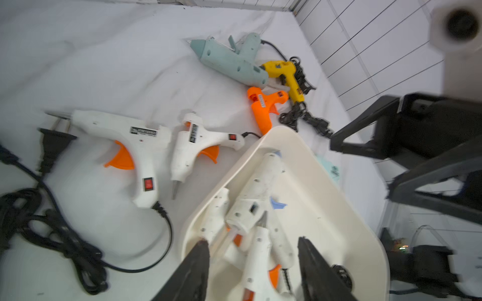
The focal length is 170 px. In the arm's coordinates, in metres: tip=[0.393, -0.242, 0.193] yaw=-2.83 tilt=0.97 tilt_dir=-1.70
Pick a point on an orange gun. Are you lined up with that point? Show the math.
Orange gun: at (263, 106)
Going straight down, the gripper lands at: (181, 231)
Gap right in the picture ≈ 0.128 m
Gap up in the picture ≈ 0.219 m
Picture right, in the arm's axes = (cos(yaw), sin(yaw)) = (cos(-2.83), sin(-2.83)) = (-0.952, -0.307)
Picture up, in the arm's axes = (-sin(yaw), cos(yaw)) = (0.307, -0.952)
Move = gap right × picture right + gap up × picture up = 0.128 × (-0.952, -0.307) + 0.219 × (0.307, -0.952) = (-0.055, -0.248) m
New position = tip + move = (0.393, -0.242) + (-0.055, -0.248) = (0.338, -0.490) m
Length of the move = √((-0.055)² + (-0.248)²) = 0.254 m
Lined up (within 0.02 m)? 0.254 ≥ 0.02, so no
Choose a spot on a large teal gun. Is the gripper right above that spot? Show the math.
Large teal gun: at (232, 60)
Going straight down, the gripper lands at: (181, 231)
Gap right in the picture ≈ 0.048 m
Gap up in the picture ≈ 0.287 m
Picture right, in the arm's axes = (cos(yaw), sin(yaw)) = (cos(-2.83), sin(-2.83)) = (-0.952, -0.307)
Picture up, in the arm's axes = (-sin(yaw), cos(yaw)) = (0.307, -0.952)
Move = gap right × picture right + gap up × picture up = 0.048 × (-0.952, -0.307) + 0.287 × (0.307, -0.952) = (0.042, -0.288) m
New position = tip + move = (0.393, -0.242) + (0.042, -0.288) = (0.435, -0.530) m
Length of the move = √(0.042² + (-0.288)²) = 0.291 m
Lined up (within 0.02 m)? 0.291 ≥ 0.02, so no
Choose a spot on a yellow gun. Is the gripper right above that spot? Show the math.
Yellow gun: at (287, 74)
Going straight down, the gripper lands at: (181, 231)
Gap right in the picture ≈ 0.202 m
Gap up in the picture ≈ 0.334 m
Picture right, in the arm's axes = (cos(yaw), sin(yaw)) = (cos(-2.83), sin(-2.83)) = (-0.952, -0.307)
Picture up, in the arm's axes = (-sin(yaw), cos(yaw)) = (0.307, -0.952)
Move = gap right × picture right + gap up × picture up = 0.202 × (-0.952, -0.307) + 0.334 × (0.307, -0.952) = (-0.090, -0.380) m
New position = tip + move = (0.393, -0.242) + (-0.090, -0.380) = (0.303, -0.622) m
Length of the move = √((-0.090)² + (-0.380)²) = 0.391 m
Lined up (within 0.02 m)? 0.391 ≥ 0.02, so no
